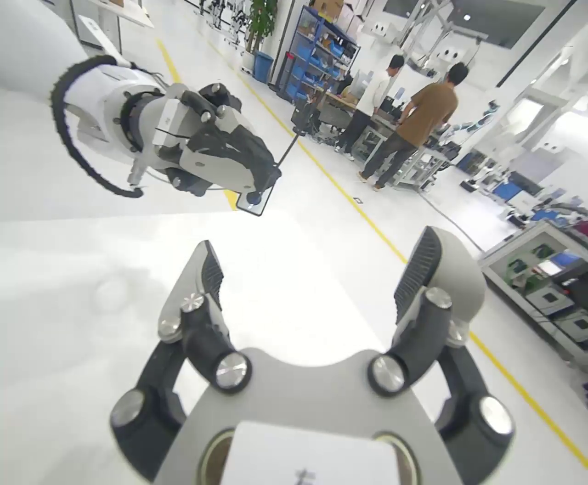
Estimate depth: the point at (130, 249).
[A] 1.2 ft [B] 0.6 ft
-> [A]
Assess if the point at (511, 151) is at a larger distance from the camera than the point at (458, 402).
[A] No [B] Yes
-> [B]
Need depth of the point at (519, 413) from the camera.
[A] 4.5 ft [B] 2.1 ft
-> [A]
Who's farther from the camera here, the point at (307, 49) or the point at (504, 335)?
[A] the point at (307, 49) [B] the point at (504, 335)
-> [A]
Let me know the depth of the point at (469, 52).
[A] 11.3 ft [B] 5.7 ft
-> [A]
